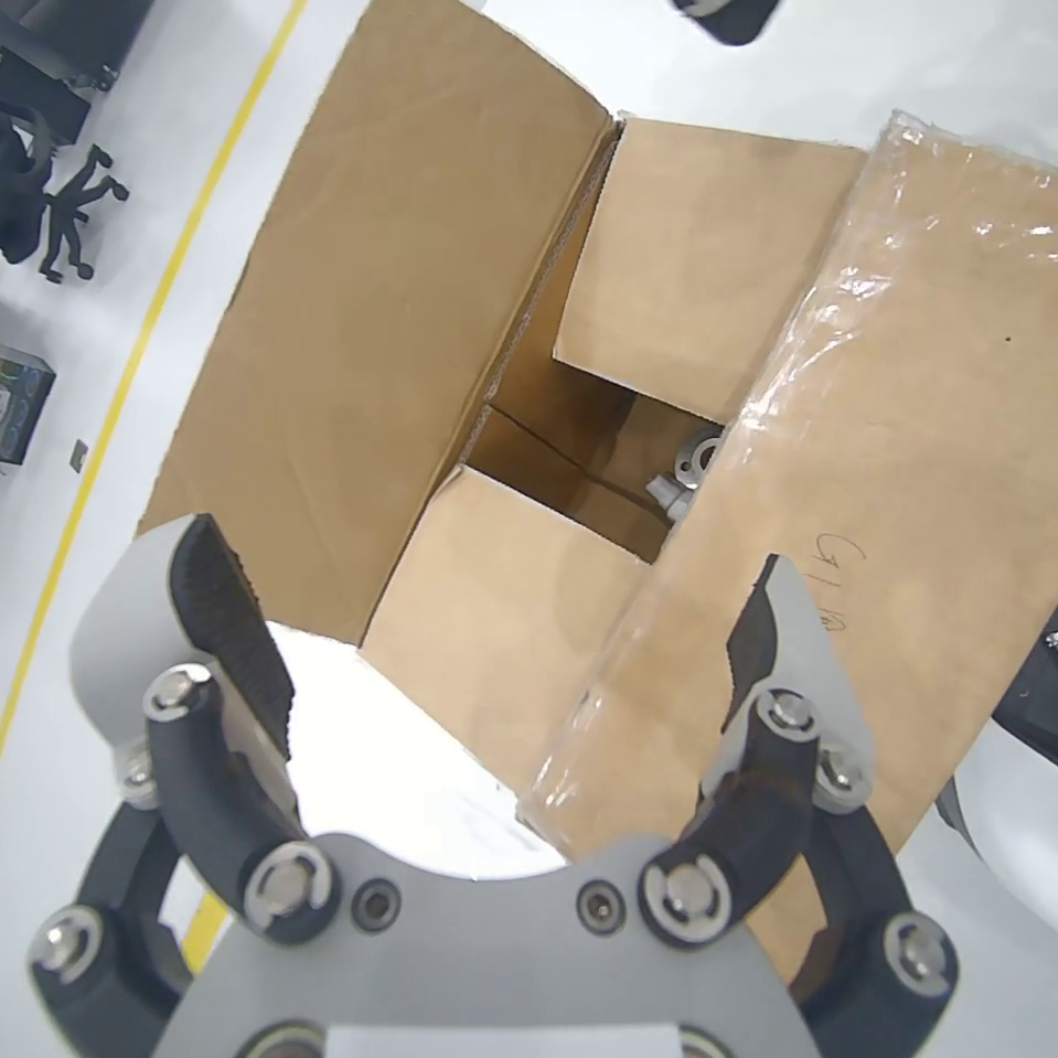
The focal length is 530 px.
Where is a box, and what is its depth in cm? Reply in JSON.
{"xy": [470, 248], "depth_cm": 25.5}
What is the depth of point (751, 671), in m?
0.10
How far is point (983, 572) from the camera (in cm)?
16.6
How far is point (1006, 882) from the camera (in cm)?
49.0
